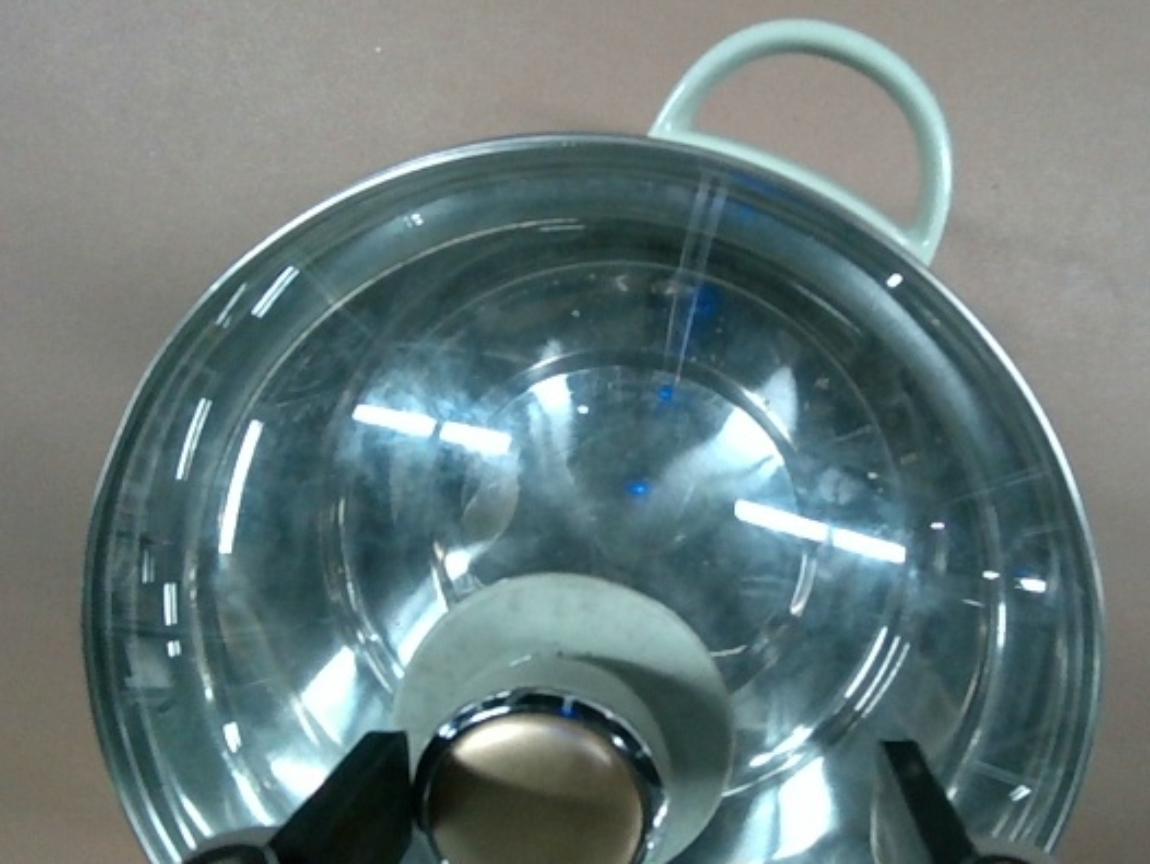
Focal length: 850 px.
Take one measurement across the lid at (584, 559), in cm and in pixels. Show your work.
Actual size ~ 23.0 cm
Opposite edges: (88, 563), (1091, 555)
Size in the image = sqrt((1091 - 88)**2 + (563 - 555)**2) = 1003 px
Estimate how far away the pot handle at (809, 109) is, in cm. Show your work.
Actual size ~ 6.1 cm
Opposite edges: (699, 59), (950, 174)
Size in the image = sqrt((950 - 699)**2 + (174 - 59)**2) = 276 px
Depth = focal length * actual size / size in the image = 850 * 6.1 / 276 = 18.8 cm
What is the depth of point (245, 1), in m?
0.296
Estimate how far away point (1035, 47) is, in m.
0.293
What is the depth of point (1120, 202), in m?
0.303
